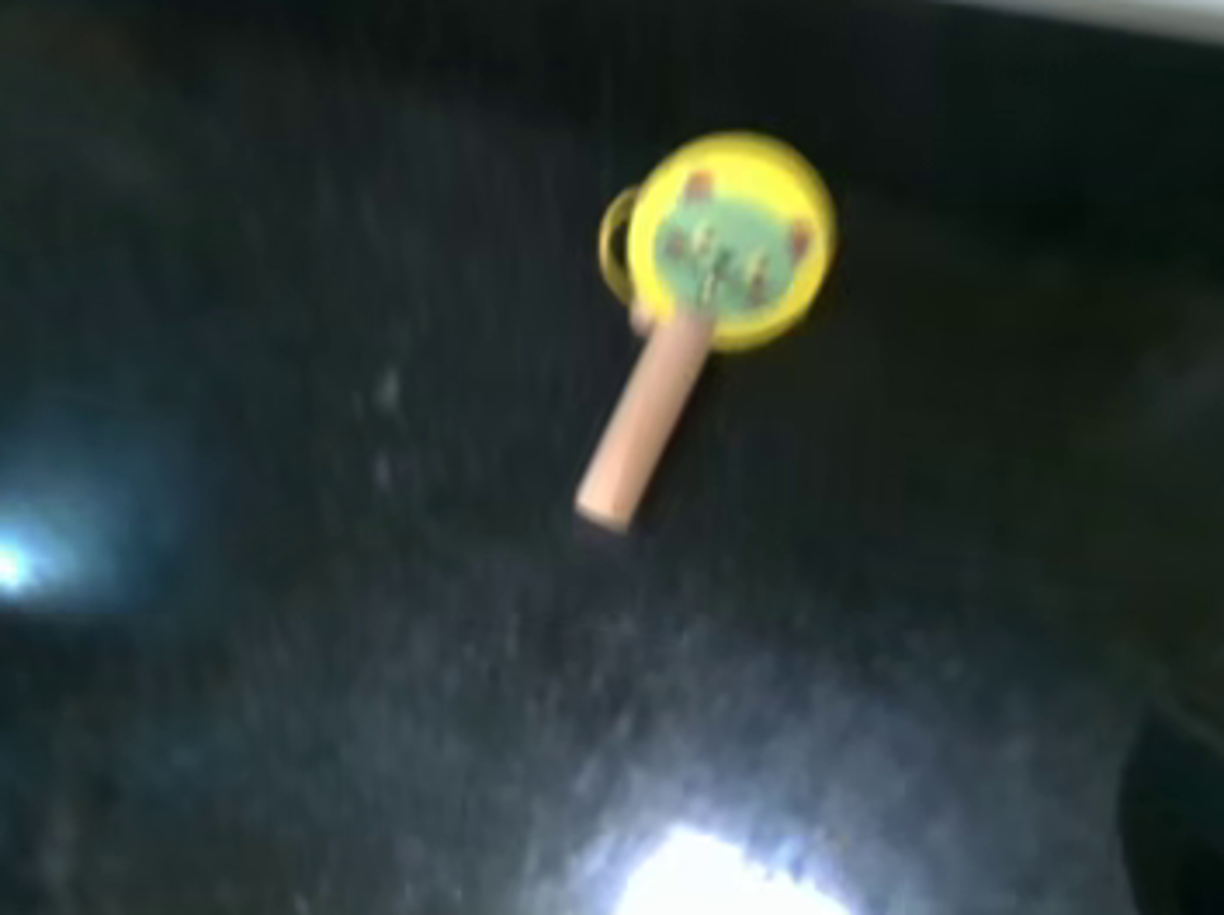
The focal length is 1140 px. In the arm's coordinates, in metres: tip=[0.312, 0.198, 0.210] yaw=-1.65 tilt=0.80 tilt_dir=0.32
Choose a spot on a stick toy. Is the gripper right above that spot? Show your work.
Stick toy: at (698, 296)
Spot straight below the gripper: (758, 659)
Error right in the picture ≈ -0.009 m
Error up in the picture ≈ 0.089 m
Picture right, in the arm's axes = (cos(yaw), sin(yaw)) = (cos(-1.65), sin(-1.65)) = (-0.079, -0.997)
Picture up, in the arm's axes = (-sin(yaw), cos(yaw)) = (0.997, -0.079)
Move = error right × picture right + error up × picture up = -0.009 × (-0.079, -0.997) + 0.089 × (0.997, -0.079) = (0.089, 0.002) m
Goal = tip + move = (0.312, 0.198) + (0.089, 0.002) = (0.401, 0.200) m
Length of the move = √(0.089² + 0.002²) = 0.089 m
Lined up (within 0.02 m)? 0.089 ≥ 0.02, so no
